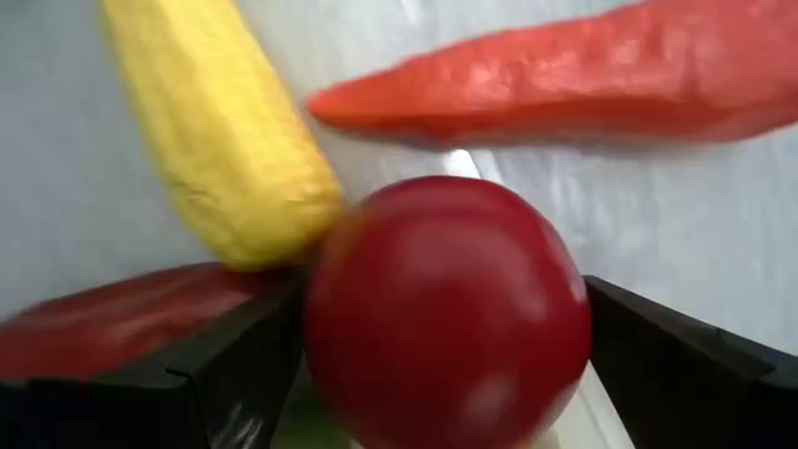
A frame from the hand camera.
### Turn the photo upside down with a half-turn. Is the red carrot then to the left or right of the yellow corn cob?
Left

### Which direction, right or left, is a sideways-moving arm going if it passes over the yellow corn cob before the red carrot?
Right

